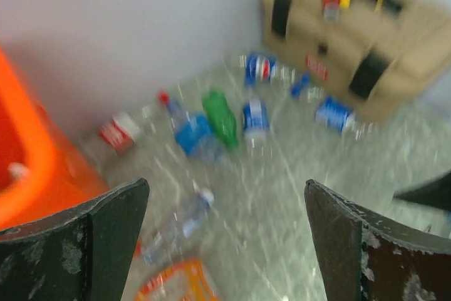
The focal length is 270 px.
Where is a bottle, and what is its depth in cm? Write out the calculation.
Location: (179, 226)
Endpoints: (144, 258), (213, 197)
Span in the image = √((213 − 144)² + (258 − 197)²) = 92 px
Physical span ≈ 17.3 cm
Depth = focal length × physical span / span in the image = 270 × 17.3 / 92 = 50.8 cm
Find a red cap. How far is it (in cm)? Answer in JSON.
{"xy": [162, 94], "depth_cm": 67.6}
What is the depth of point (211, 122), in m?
0.64
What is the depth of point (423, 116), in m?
0.71
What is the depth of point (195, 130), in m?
0.62
